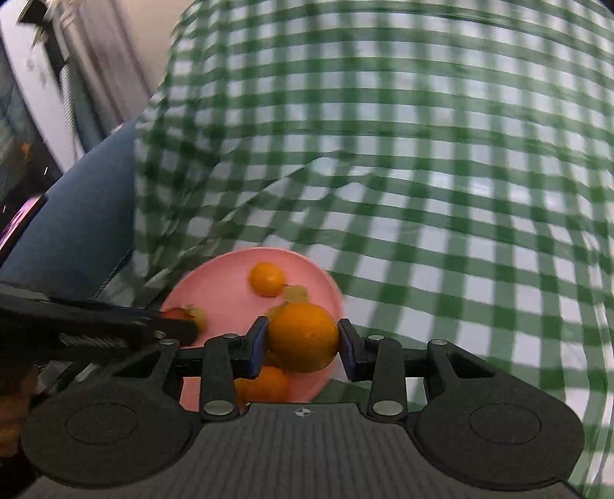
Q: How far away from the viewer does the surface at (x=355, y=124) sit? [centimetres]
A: 43.4
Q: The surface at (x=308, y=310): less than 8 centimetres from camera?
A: No.
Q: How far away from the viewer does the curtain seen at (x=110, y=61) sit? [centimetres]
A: 59.4
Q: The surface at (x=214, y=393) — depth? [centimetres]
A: 6.3
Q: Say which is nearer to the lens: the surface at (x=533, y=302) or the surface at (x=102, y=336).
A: surface at (x=102, y=336)
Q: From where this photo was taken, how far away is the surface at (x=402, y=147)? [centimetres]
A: 41.0
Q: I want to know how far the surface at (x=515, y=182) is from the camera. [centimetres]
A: 32.4
